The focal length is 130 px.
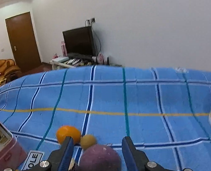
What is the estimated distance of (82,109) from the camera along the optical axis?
267 millimetres

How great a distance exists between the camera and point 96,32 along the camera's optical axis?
1.721 m

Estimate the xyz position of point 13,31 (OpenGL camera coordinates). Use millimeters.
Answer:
(-2872, 1887, -3085)

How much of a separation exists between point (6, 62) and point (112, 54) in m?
3.206

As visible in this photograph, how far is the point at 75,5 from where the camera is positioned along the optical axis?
5.841 feet

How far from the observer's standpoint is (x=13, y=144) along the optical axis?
0.146 meters

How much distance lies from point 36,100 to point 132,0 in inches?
53.30

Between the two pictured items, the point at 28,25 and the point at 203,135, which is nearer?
the point at 203,135

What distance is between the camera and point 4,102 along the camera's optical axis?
0.344m

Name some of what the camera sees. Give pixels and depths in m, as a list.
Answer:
- round purple fruit [99,165]: 0.113 m

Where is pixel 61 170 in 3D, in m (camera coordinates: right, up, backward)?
(-0.028, -0.055, -0.066)

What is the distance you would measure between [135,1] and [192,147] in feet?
4.569

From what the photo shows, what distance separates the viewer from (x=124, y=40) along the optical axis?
1.445 m

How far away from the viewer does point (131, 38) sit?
136.8cm

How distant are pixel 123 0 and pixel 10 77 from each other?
3.075 m

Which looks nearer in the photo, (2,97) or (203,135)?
(203,135)

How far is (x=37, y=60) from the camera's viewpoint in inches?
155.54

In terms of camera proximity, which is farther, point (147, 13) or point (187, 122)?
point (147, 13)
